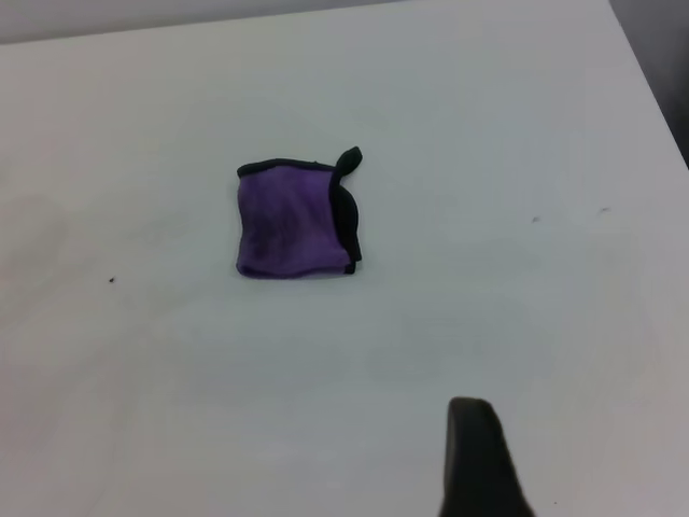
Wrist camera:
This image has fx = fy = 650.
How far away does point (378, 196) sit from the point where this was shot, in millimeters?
Roughly 603 mm

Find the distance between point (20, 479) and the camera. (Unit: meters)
Roughly 0.489 m

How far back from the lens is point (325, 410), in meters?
Roughly 0.499 m

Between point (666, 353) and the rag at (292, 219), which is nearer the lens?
Point (666, 353)

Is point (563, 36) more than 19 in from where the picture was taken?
Yes

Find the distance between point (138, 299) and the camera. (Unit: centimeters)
Roughly 56.2 cm

